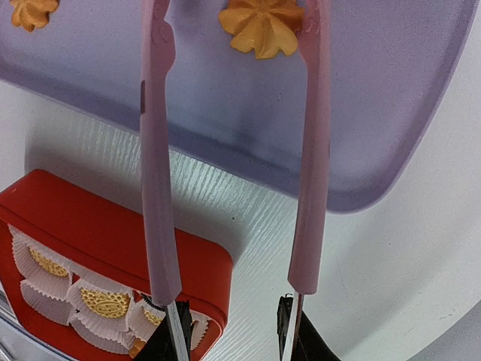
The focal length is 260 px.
How much should the hand move in the plane perpendicular to the gripper's axis to point right at the lilac tray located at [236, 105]?
Answer:
right by 0.2 cm / up by 6.4 cm
How much should the hand move in the plane perpendicular to the gripper's axis to point right at the golden flower-shaped cookie located at [263, 25]?
Answer:
right by 1.5 cm / up by 10.6 cm
How deep is the golden flower-shaped cookie located at [263, 25] relative to the fingertips, in the gripper's pointing direction?
Answer:
6.7 cm
From the fingertips, how far forward (along the gripper axis) is the lilac tray?
Answer:
7.9 cm
